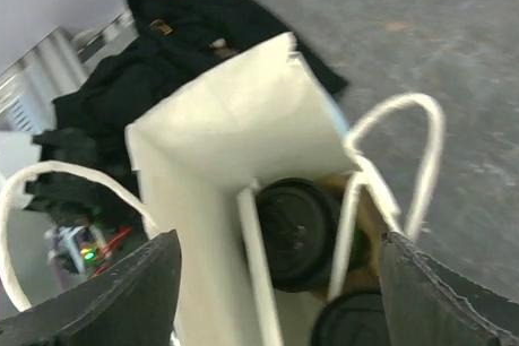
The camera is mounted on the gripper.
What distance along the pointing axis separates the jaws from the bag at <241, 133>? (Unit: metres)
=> 0.153m or so.
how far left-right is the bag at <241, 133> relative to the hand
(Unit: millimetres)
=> It's 27mm to the left.
